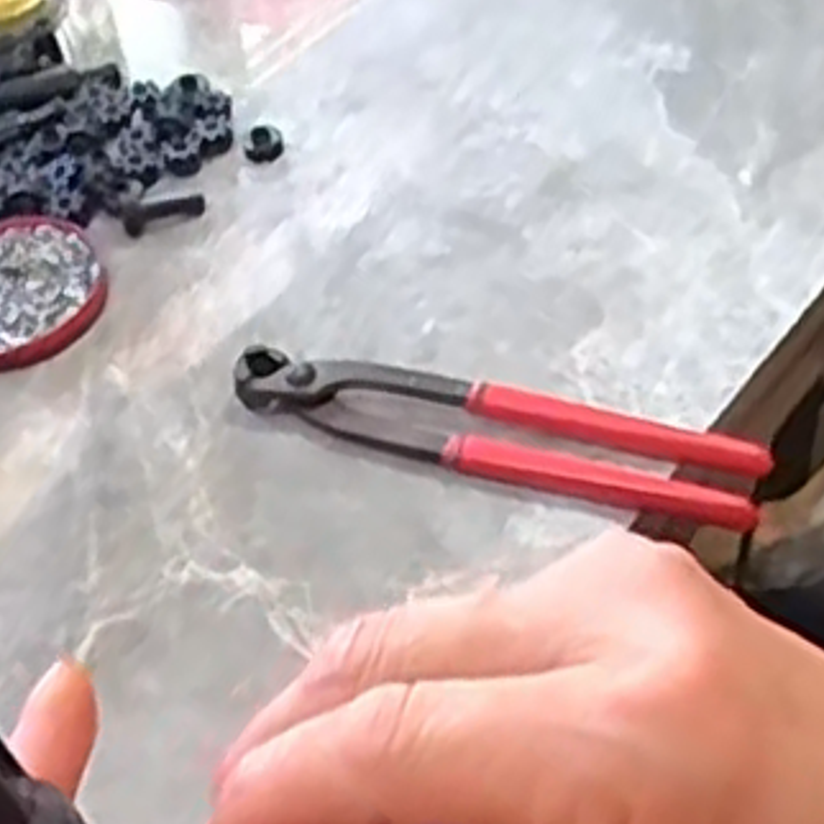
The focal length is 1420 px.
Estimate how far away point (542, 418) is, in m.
0.524
